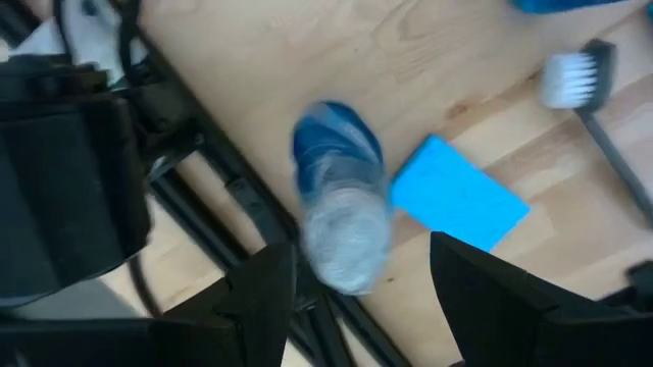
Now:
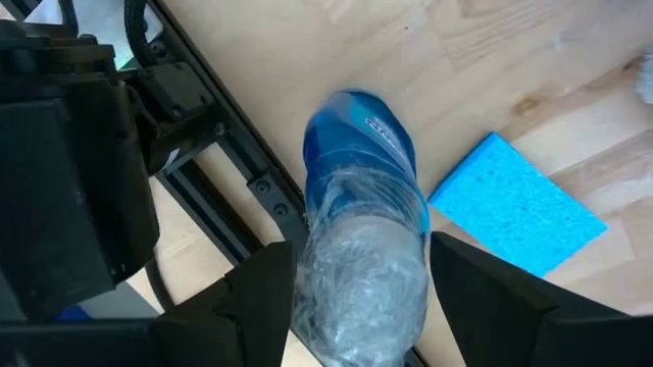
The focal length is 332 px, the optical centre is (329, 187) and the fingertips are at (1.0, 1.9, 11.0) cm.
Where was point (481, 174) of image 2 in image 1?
[426, 169]
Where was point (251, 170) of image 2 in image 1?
[228, 174]
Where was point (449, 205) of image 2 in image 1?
[404, 196]
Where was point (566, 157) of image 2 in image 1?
[494, 152]
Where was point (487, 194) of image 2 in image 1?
[433, 185]
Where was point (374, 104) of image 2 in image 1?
[346, 111]
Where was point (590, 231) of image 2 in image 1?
[518, 213]
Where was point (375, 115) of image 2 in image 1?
[347, 120]
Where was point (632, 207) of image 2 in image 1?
[548, 192]
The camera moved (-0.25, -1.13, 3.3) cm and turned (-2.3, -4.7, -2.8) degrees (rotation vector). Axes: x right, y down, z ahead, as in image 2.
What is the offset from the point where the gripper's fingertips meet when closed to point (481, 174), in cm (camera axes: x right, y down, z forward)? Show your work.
Match in image 1: (426, 169)
Lens distortion: small
With the camera's turn undone = (426, 169) rotated by (2.3, 4.7, 2.8) degrees = (458, 160)
Shift in x = 458 - 481 = -23 px
Pixels from centre = 458 - 329 = 129 px
Depth = (focal length * move right - pixels from centre * move ahead) / shift = (332 * (-0.25) - 129 * 3.3) / (-23) = (-83 - 425.7) / (-23) = -508.7 / (-23) = 22.1 cm
Right of the camera = (x - centre x) * depth / focal length = (481 - 329) * 22.1 / 332 = 10.1 cm
Down from the camera = (y - centre y) * depth / focal length = (174 - 187) * 22.1 / 332 = -0.9 cm
Offset = (right, down, depth) - fingertips = (10.1, -0.9, 22.1) - (1.0, 1.9, 11.0) = (9.1, -2.8, 11.1) cm
Between the fingers? no
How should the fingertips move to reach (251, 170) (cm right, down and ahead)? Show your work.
Match in image 1: (228, 174)
Lens distortion: small
With the camera's turn undone = (228, 174) rotated by (2.3, 4.7, 2.8) degrees = (258, 157)
Shift in y = 157 - 170 = -13 px
Pixels from centre = 157 - 187 = -30 px
Depth = (focal length * move down - pixels from centre * move ahead) / shift = (332 * (-1.13) - (-30) * 3.3) / (-13) = (-375.16 - (-99)) / (-13) = -276.16 / (-13) = 21.2 cm
Right of the camera = (x - centre x) * depth / focal length = (251 - 329) * 21.2 / 332 = -5.0 cm
Down from the camera = (y - centre y) * depth / focal length = (170 - 187) * 21.2 / 332 = -1.1 cm
Offset = (right, down, depth) - fingertips = (-5.0, -1.1, 21.2) - (1.0, 1.9, 11.0) = (-6.0, -3.0, 10.2) cm
Between the fingers? no
